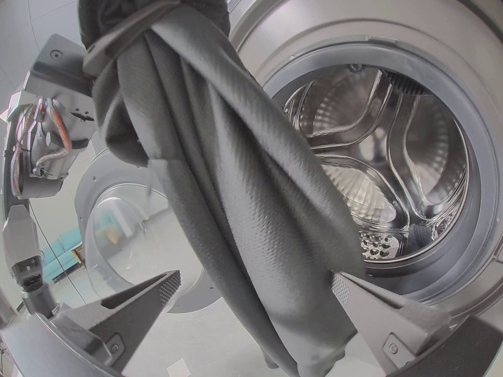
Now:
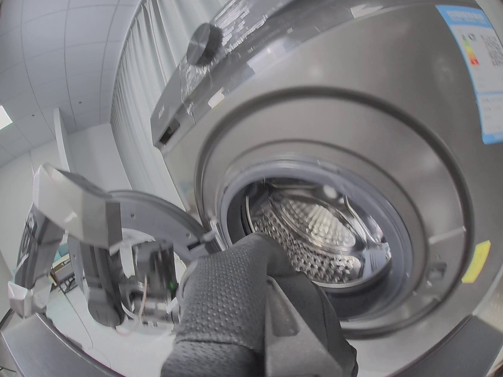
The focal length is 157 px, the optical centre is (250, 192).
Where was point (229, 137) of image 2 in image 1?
[245, 46]
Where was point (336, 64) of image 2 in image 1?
out of view
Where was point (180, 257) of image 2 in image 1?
hidden
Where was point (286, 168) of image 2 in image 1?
[322, 54]
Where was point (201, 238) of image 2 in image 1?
hidden
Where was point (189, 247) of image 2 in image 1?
hidden
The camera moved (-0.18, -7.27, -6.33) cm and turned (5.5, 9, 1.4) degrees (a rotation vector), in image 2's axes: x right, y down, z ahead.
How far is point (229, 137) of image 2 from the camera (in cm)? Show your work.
Same point in image 1: (245, 46)
Lens distortion: too large to triangulate
Estimated depth ~ 21.2 cm
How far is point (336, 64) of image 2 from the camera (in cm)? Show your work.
Same point in image 1: out of view, so can't triangulate
Estimated depth ~ 9.5 cm
